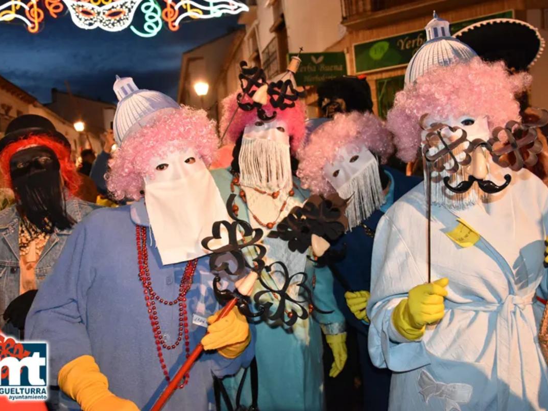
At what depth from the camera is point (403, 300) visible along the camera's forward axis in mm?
2320

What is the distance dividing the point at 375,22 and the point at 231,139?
28.2 feet

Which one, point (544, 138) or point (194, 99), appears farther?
point (194, 99)

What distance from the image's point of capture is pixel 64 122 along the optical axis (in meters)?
42.1

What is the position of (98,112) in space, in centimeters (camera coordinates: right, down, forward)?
(-1334, -708, 4634)

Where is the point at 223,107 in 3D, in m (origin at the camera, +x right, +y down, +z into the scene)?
(-0.33, -0.64, 3.99)

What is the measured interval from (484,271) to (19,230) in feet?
7.84

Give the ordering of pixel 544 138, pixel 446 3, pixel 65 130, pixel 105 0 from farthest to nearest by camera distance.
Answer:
pixel 65 130, pixel 446 3, pixel 105 0, pixel 544 138

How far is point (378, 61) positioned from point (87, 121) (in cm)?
3774

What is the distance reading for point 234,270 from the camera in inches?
102

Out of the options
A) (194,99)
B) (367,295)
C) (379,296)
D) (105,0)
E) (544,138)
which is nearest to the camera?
(379,296)

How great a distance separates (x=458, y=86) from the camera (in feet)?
7.88

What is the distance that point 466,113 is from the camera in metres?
2.39

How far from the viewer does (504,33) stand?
429 centimetres

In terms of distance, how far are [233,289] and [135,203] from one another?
584mm

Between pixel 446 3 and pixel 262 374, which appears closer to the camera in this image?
pixel 262 374

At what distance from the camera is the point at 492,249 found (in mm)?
2352

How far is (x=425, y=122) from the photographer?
2.50 meters

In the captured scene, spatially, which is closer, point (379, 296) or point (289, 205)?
point (379, 296)

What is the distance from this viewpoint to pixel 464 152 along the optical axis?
7.68 feet

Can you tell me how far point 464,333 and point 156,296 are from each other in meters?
1.24

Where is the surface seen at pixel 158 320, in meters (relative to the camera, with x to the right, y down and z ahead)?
(-0.48, 0.47, 2.51)

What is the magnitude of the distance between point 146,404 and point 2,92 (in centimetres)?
2628
